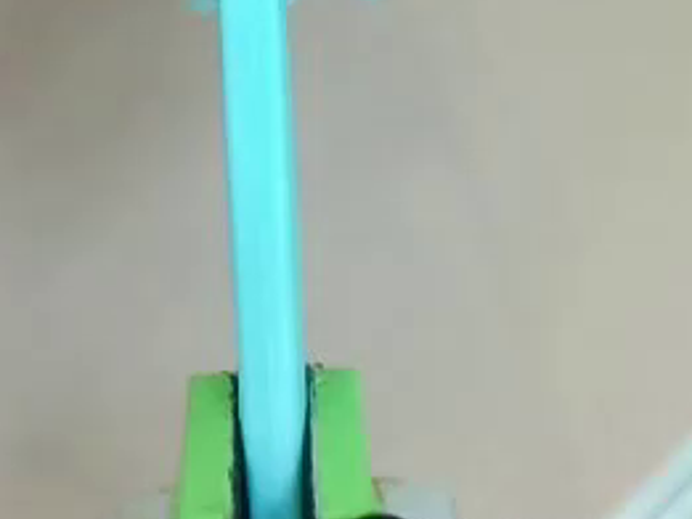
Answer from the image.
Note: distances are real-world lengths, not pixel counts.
Straight-line distance, the spot at (1, 17) to the spot at (574, 181): 30.1cm.
The spot at (574, 181) appears at a camera distance of 50.1cm.
Depth comparison of the spot at (367, 485) and the spot at (1, 17): the farther is the spot at (1, 17).
The spot at (475, 377) sits deeper in the scene than the spot at (54, 321), by 6.5cm.
The 3D distance between the spot at (367, 485) and the spot at (497, 515) comes to 36.7cm.
The spot at (497, 515) has a depth from the camera of 46.9cm.
The Euclidean distance from the spot at (54, 321) to the spot at (144, 472) measures 7.8cm.
